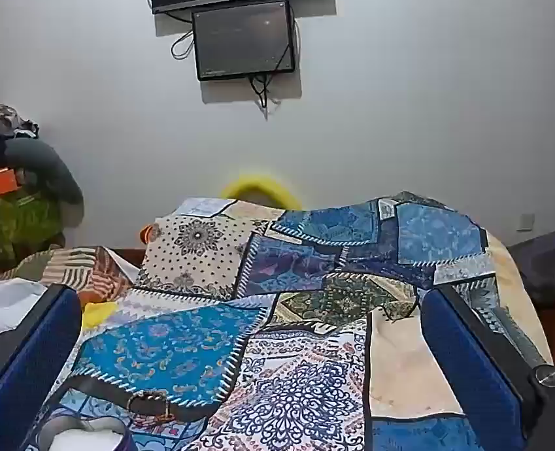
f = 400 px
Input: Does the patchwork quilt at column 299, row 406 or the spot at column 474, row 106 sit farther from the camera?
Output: The spot at column 474, row 106 is the farther one.
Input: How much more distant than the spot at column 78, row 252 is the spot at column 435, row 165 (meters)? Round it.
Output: Approximately 0.4 m.
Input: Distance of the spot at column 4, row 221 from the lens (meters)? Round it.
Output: Somewhere near 1.4 m.
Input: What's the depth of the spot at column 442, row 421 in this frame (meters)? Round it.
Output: I'd estimate 0.3 m.
